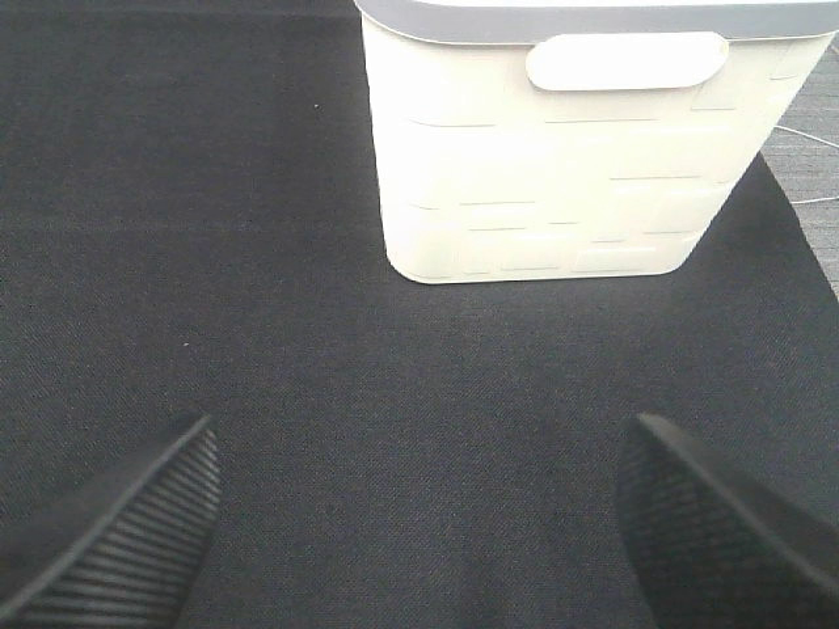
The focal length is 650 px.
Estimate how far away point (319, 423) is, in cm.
36.7
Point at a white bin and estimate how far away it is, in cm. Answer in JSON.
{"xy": [551, 184], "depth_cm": 35.6}
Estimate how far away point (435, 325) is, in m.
0.413
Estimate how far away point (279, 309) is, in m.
0.416
